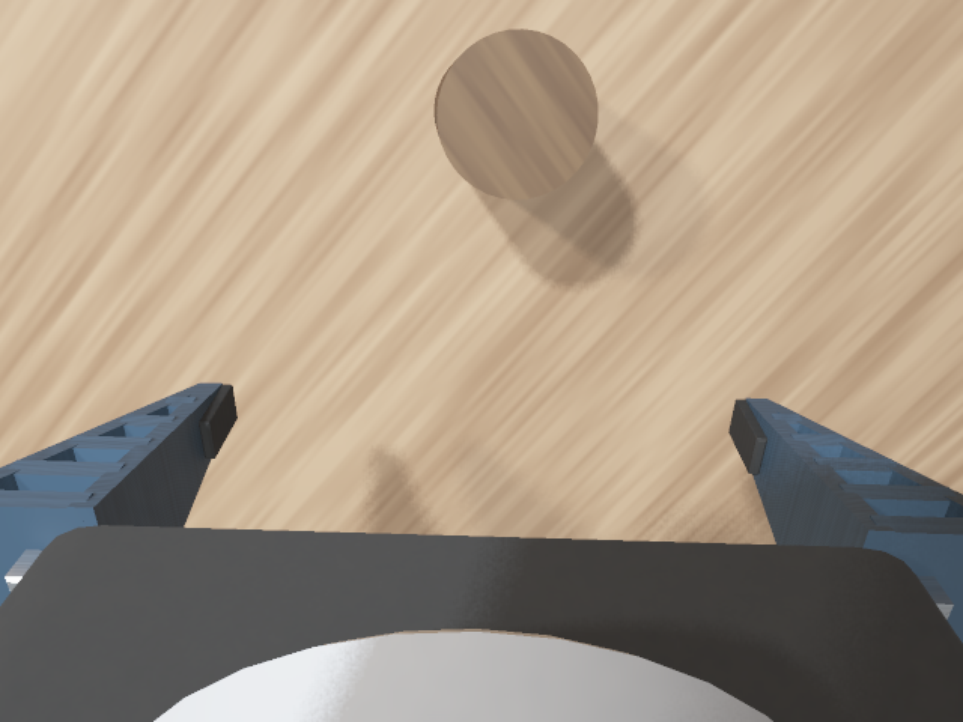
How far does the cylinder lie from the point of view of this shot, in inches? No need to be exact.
About 6 inches.
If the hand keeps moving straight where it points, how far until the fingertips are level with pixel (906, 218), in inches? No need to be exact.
About 3 inches.
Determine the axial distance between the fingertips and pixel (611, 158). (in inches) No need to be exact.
About 3 inches.
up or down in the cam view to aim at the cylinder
Up.
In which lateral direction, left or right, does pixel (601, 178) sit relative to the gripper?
Right.
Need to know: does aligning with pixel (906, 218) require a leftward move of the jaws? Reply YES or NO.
NO.
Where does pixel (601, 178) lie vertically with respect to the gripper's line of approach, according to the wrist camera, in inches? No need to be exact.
Up: 1 inch.
